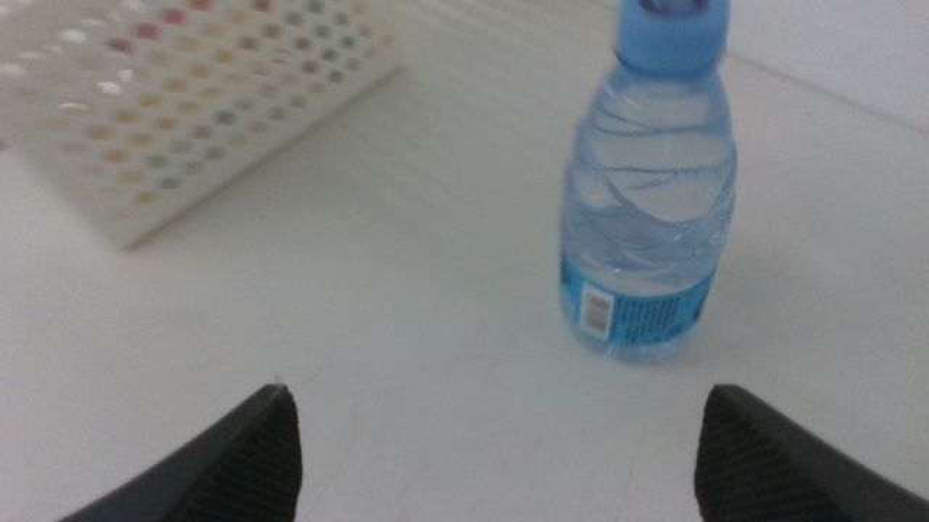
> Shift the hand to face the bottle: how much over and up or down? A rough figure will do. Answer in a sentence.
Jog 5 centimeters to the right and 2 centimeters up.
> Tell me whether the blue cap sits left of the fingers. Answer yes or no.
No.
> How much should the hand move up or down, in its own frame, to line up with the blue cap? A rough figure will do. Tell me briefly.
7 centimeters up.
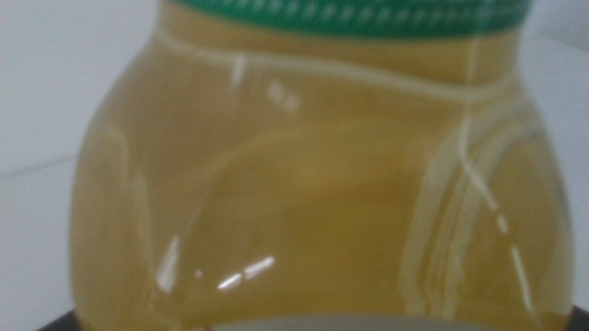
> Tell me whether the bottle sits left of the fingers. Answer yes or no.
No.
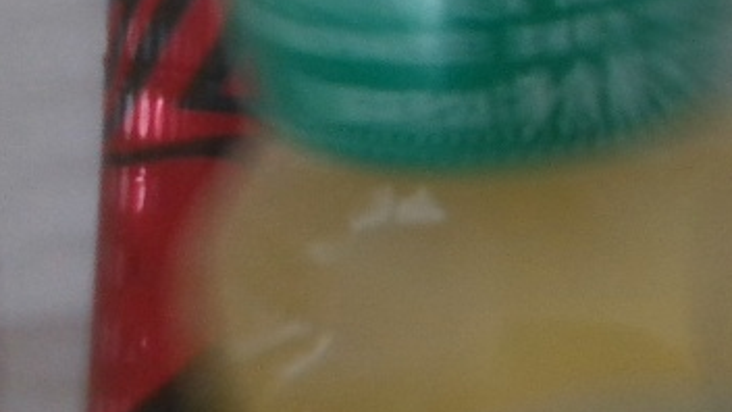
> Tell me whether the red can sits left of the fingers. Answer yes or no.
Yes.
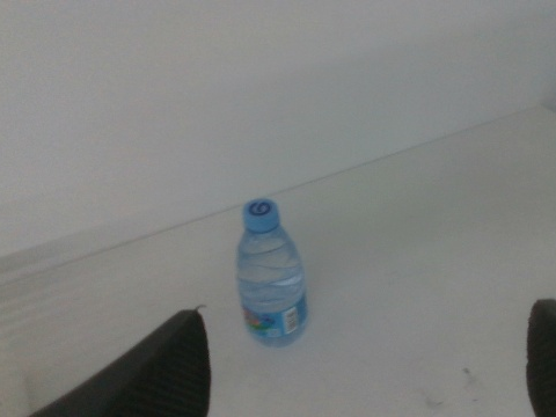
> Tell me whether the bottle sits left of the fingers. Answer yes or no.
Yes.
